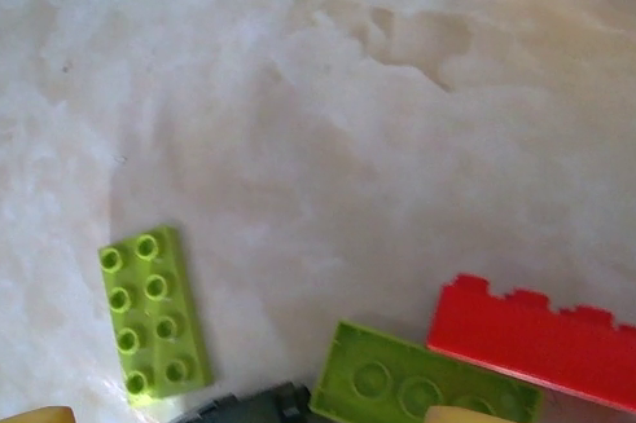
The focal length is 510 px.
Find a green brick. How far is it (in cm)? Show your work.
Pixel: (159, 342)
Opposite edges: (134, 237), (171, 395)
Span in pixels = sqrt((171 - 134)^2 + (395 - 237)^2) = 162 px
Actual span: about 6.1 cm
Distance = focal length * actual span / span in pixels = 510 * 6.1 / 162 = 19.2 cm
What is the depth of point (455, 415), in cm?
8.4
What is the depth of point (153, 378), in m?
0.188
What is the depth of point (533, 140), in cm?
17.3
